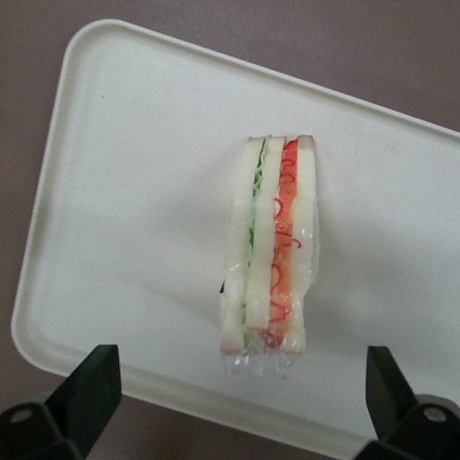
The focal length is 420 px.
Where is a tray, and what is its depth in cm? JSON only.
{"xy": [437, 234], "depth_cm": 30.2}
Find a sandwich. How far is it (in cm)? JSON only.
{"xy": [273, 246], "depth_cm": 23.6}
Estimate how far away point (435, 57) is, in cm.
27.9
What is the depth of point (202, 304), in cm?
31.8
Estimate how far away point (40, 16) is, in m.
0.28
